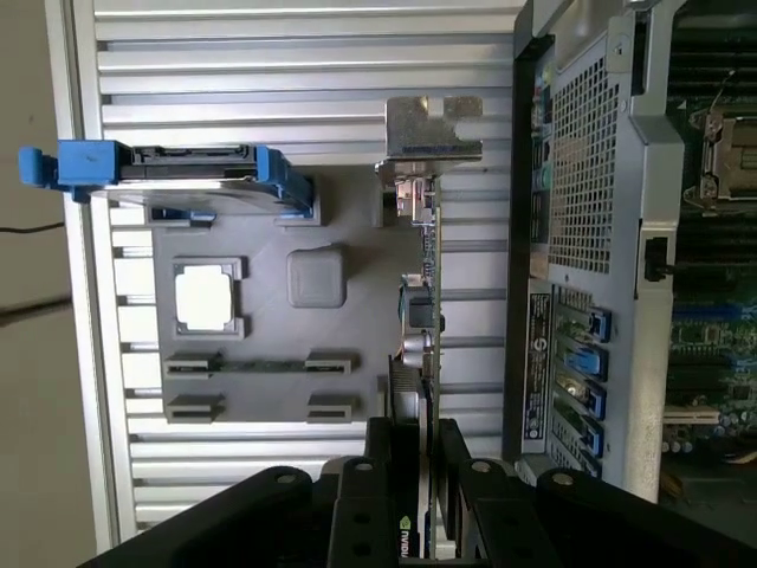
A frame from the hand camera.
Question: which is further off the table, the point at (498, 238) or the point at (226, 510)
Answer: It's the point at (226, 510).

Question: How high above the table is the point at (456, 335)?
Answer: It's 0 mm up.

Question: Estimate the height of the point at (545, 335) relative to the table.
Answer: Its height is 19 mm.

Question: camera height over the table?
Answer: It's 374 mm up.

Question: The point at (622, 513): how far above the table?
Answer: It's 283 mm up.

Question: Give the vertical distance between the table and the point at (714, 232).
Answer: It's 22 mm up.

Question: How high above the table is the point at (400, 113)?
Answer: Its height is 222 mm.

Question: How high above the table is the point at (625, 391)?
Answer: It's 164 mm up.

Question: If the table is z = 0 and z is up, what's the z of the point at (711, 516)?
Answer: It's 90 mm up.

